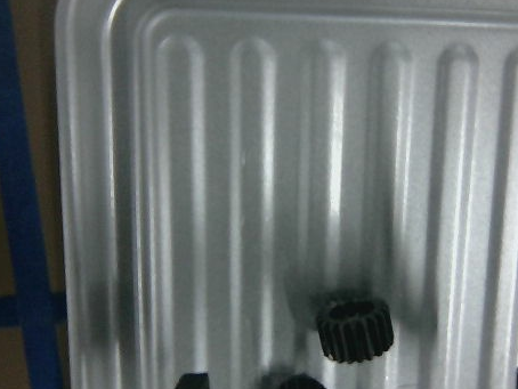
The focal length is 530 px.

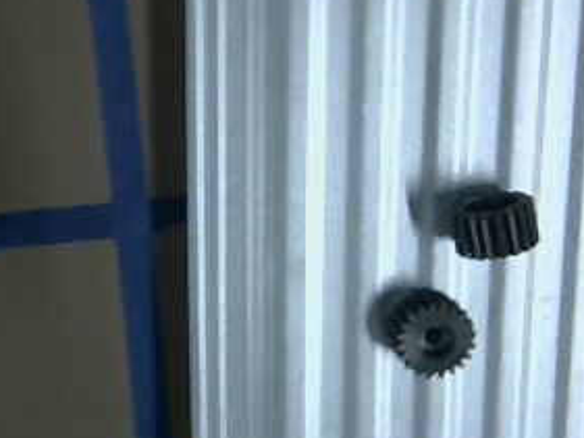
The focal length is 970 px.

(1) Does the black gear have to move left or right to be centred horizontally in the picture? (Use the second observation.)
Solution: Left.
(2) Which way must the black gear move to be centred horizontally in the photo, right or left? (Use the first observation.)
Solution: Left.
